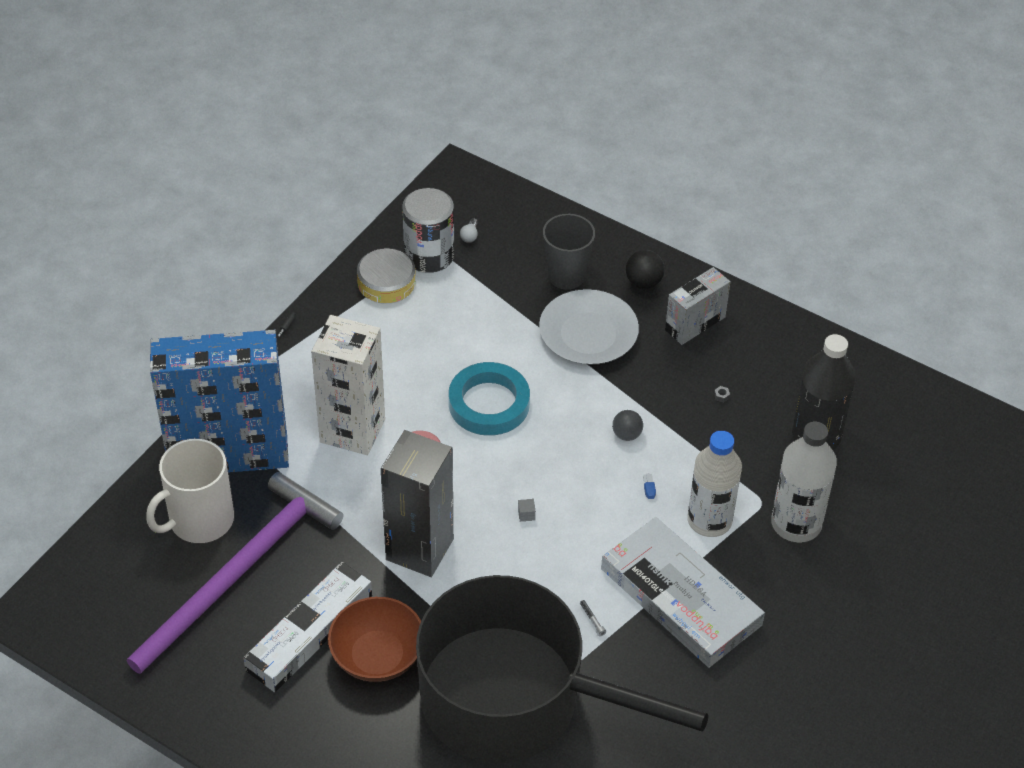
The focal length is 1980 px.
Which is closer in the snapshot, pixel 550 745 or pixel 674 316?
pixel 550 745

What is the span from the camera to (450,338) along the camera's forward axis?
2.846m

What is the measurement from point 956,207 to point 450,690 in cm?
190.8

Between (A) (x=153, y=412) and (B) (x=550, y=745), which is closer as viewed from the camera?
(B) (x=550, y=745)

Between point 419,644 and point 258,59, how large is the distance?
2107mm

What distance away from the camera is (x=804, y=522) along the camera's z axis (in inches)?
102.00

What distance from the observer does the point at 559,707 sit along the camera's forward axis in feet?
7.755

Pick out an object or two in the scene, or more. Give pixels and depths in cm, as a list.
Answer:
- block [526, 510]: 262.5 cm

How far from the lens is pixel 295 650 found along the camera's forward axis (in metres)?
2.466

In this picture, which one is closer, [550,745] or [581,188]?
[550,745]

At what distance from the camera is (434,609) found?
2.423 m

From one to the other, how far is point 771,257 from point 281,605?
1615 millimetres

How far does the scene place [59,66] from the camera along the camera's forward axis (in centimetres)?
417.2

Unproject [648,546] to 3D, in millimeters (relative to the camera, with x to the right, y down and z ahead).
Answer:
(178, 211, 2578)

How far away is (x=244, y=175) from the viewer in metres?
3.970

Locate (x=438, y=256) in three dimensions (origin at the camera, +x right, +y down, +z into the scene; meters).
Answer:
(-0.107, -0.186, 2.899)

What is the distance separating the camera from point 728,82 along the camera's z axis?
4172mm

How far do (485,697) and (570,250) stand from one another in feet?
2.294
